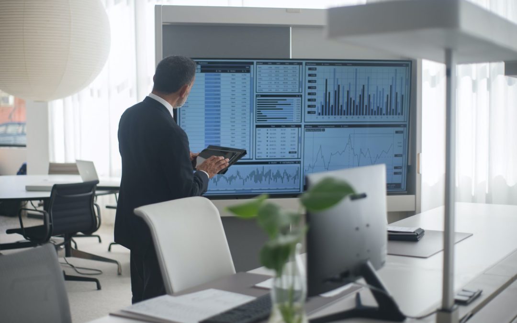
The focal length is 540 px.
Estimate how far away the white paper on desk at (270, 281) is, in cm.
172.7
